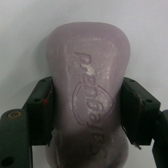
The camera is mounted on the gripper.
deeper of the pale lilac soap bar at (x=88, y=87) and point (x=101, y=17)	Point (x=101, y=17).
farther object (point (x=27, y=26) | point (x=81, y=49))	Point (x=27, y=26).
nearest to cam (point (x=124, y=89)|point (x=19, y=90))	Point (x=124, y=89).
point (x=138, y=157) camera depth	11.6 centimetres.
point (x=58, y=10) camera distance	10.9 centimetres.
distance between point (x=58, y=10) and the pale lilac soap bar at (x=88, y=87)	6.9 centimetres.
